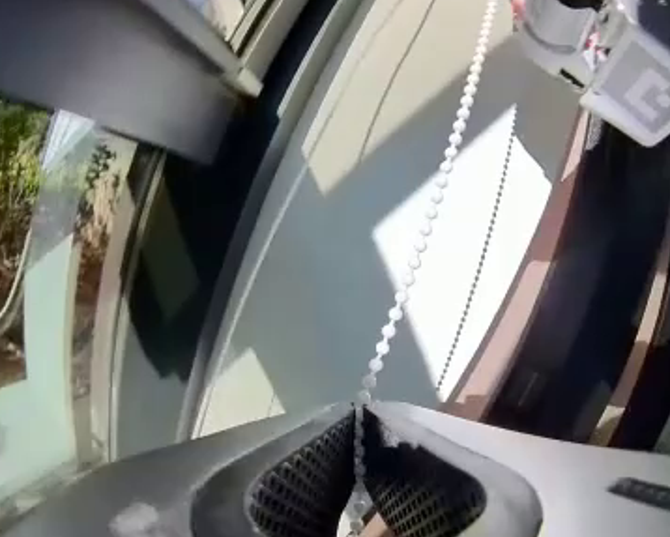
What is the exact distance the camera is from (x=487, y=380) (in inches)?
9.60

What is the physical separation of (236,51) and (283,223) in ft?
0.529

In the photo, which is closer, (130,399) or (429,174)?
(429,174)

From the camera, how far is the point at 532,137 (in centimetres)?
21.4

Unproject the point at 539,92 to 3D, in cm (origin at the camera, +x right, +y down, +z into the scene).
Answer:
(19.6, -17.2, 20.8)

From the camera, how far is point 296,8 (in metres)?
0.206

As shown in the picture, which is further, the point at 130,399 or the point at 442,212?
the point at 130,399

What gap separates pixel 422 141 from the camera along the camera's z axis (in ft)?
0.785

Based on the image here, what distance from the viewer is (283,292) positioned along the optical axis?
0.280m

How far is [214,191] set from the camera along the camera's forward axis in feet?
0.841

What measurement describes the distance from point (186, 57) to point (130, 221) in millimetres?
207

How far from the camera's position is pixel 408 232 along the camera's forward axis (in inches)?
9.75

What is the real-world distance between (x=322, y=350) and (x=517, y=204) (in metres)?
0.231

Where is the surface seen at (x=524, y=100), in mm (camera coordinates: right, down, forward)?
(179, -162, 213)

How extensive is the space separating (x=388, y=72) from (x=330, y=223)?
0.532ft

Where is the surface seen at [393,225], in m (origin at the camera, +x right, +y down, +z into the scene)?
(0.053, -0.039, 0.250)

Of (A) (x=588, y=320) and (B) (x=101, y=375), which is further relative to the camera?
(B) (x=101, y=375)

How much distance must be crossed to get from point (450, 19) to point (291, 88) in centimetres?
18.4

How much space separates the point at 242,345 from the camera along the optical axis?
11.68 inches

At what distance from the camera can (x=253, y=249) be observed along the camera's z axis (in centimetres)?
28.4

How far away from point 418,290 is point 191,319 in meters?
0.226
